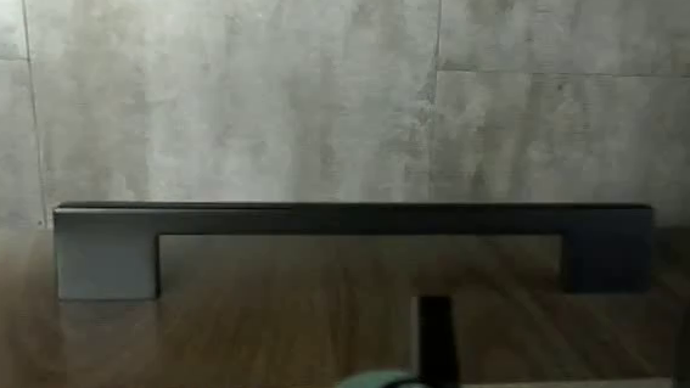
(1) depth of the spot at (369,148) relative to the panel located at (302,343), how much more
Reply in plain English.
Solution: The gap is 89.4 cm.
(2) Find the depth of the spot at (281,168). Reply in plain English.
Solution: It's roughly 120.1 cm from the lens.
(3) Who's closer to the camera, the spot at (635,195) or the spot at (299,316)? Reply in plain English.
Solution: The spot at (299,316), I think.
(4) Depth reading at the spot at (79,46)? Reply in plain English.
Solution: Roughly 114.5 cm from the viewpoint.
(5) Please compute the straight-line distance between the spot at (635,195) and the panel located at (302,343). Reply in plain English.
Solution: 101.3 cm or so.
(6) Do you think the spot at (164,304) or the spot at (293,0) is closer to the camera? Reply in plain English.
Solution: Closer: the spot at (164,304)
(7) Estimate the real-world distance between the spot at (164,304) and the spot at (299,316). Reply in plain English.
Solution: Around 5.2 cm, point to point.
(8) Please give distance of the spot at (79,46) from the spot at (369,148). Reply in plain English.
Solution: I'd say 38.3 cm.
